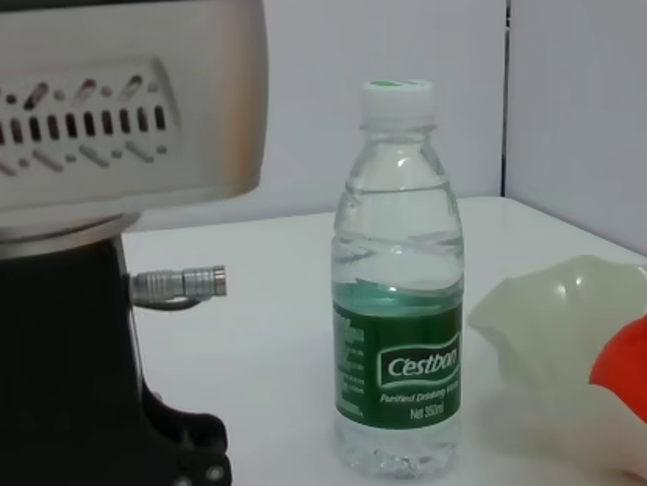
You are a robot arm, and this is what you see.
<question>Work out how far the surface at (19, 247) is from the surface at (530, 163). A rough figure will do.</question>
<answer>71 centimeters</answer>
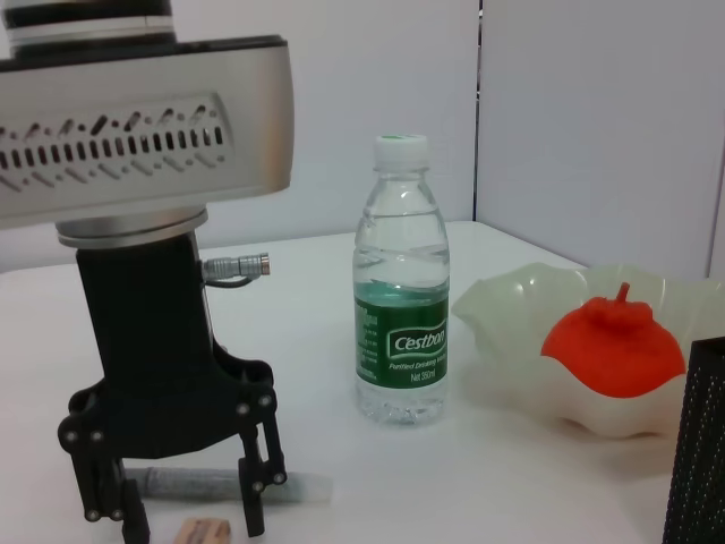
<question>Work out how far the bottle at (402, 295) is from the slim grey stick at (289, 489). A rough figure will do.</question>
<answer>12 centimeters</answer>
